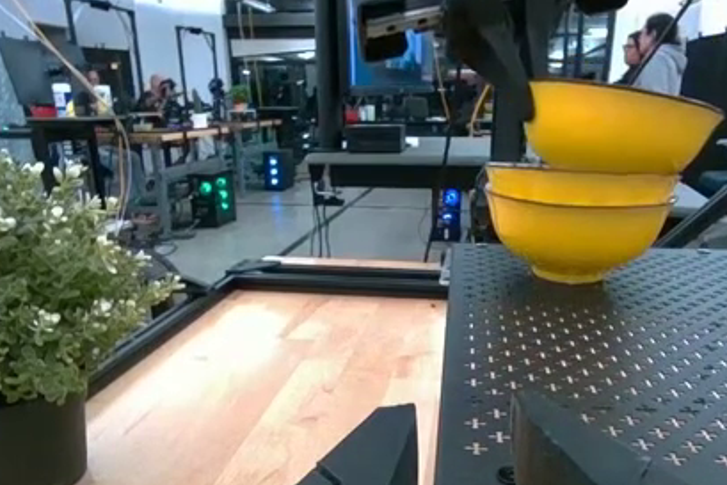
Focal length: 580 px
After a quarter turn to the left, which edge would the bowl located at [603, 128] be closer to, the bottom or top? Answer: Top
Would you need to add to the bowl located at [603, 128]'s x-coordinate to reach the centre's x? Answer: No
